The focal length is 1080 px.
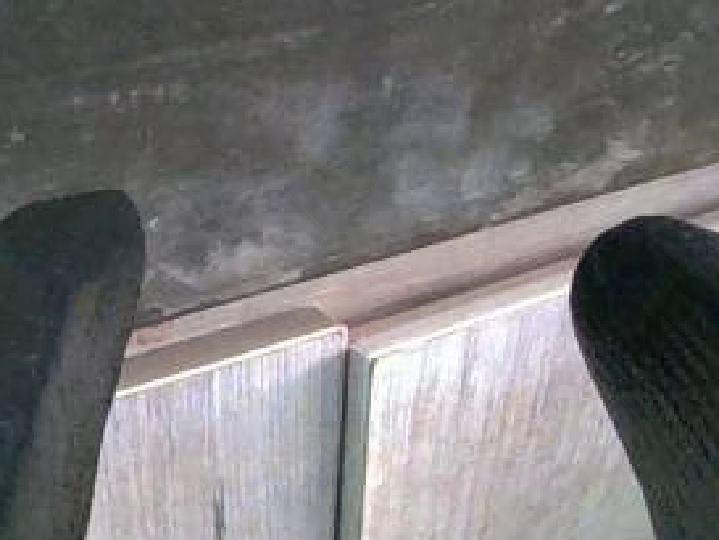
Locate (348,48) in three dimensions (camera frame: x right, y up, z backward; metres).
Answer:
(-0.002, 0.036, -0.176)

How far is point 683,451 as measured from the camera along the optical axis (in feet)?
0.288

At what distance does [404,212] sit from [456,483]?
89 millimetres

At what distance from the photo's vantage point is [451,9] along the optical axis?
0.180 m

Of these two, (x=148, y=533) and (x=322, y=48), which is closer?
(x=322, y=48)

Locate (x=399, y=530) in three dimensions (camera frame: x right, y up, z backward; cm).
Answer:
(0.9, -6.3, -27.0)

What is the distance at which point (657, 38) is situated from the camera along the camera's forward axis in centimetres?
20.8

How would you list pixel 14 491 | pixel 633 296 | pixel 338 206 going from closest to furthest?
pixel 14 491, pixel 633 296, pixel 338 206

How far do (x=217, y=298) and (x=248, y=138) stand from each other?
0.035 meters

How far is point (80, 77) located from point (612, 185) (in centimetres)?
12.1

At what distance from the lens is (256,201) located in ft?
0.617

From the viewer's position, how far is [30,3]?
0.479 ft

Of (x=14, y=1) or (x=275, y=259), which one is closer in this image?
(x=14, y=1)

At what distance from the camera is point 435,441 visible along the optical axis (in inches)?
9.99

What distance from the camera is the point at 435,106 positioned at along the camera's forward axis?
193 millimetres

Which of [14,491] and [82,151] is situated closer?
[14,491]

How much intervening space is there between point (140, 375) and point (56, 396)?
13.4 cm

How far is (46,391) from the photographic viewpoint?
6.9cm

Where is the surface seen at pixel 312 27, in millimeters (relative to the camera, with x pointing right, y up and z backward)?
(-8, 39, -170)

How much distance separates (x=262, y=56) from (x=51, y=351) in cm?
10.5

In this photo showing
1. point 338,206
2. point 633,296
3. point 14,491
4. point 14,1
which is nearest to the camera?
point 14,491

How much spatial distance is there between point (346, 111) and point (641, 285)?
9.6 centimetres

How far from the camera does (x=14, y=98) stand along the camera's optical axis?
154 millimetres
